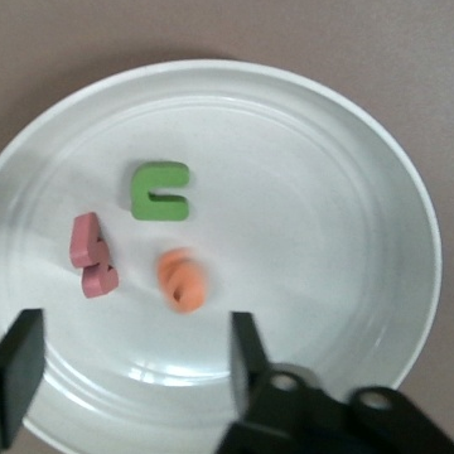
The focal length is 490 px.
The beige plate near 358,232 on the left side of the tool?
no
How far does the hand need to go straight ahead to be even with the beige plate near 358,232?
5.0 cm in the pointing direction.
